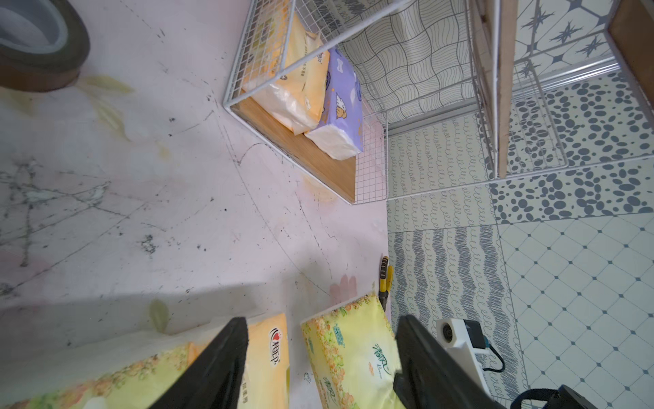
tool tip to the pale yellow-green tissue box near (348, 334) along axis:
3.5 in.
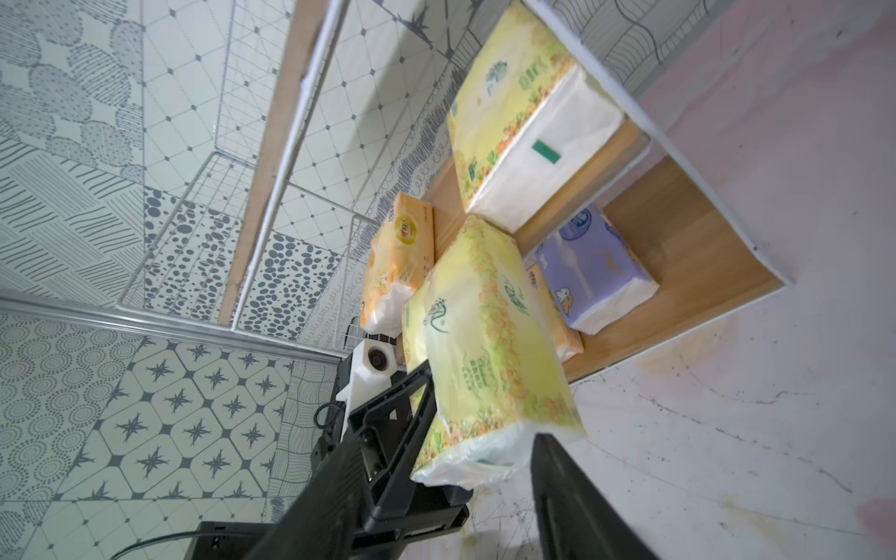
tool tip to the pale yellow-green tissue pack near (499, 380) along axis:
1.4 in.
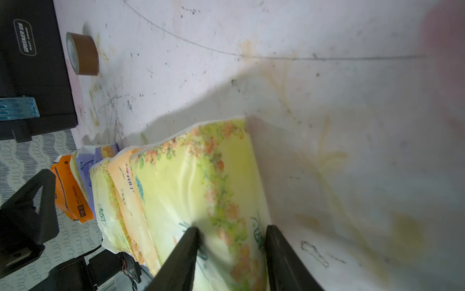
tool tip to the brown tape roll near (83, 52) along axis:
8.1 in.
